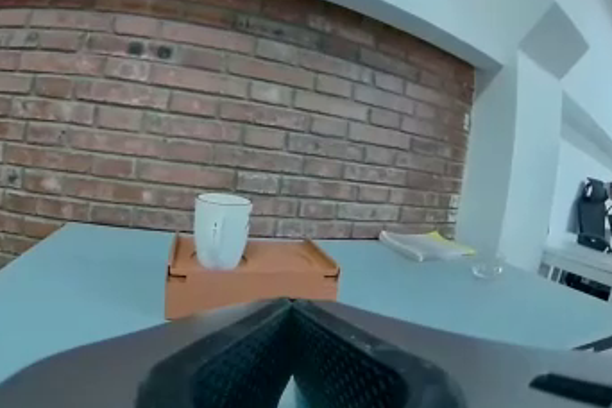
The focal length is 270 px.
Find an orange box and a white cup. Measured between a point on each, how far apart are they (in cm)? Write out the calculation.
Orange box: pixel (255, 274), depth ≈ 33.9 cm
White cup: pixel (224, 228), depth ≈ 32.5 cm
Offset across the image ≈ 7.4 cm
Depth offset = 33.9 - 32.5 = 1.4 cm
Distance = sqrt(offset across the image^2 + depth offset^2) = sqrt(7.4^2 + 1.4^2) = 7.5 cm
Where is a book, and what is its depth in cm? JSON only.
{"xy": [430, 244], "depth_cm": 75.3}
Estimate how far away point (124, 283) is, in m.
0.37
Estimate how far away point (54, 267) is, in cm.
35.5
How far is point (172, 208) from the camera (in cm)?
63.3
